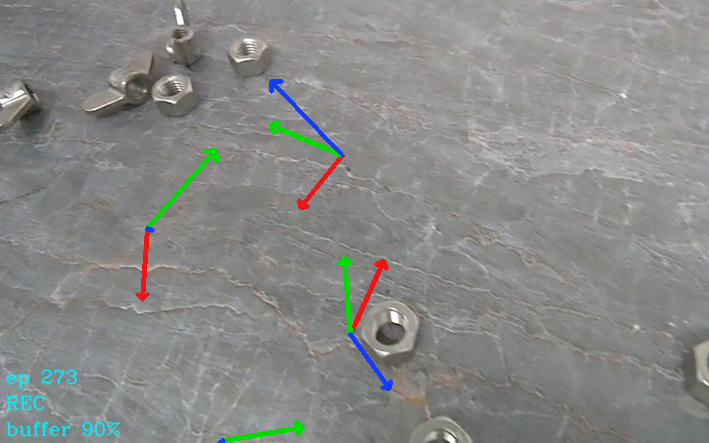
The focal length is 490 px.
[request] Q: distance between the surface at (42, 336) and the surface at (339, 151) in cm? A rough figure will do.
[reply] 17 cm
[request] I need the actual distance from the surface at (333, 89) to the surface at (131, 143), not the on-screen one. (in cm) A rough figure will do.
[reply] 13 cm
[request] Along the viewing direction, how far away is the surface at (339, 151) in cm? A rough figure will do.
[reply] 29 cm
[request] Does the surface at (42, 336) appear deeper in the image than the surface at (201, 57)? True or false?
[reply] false
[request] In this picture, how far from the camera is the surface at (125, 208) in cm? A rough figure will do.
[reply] 29 cm
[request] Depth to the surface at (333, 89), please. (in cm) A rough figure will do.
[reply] 32 cm
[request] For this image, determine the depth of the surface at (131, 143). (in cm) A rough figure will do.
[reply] 32 cm
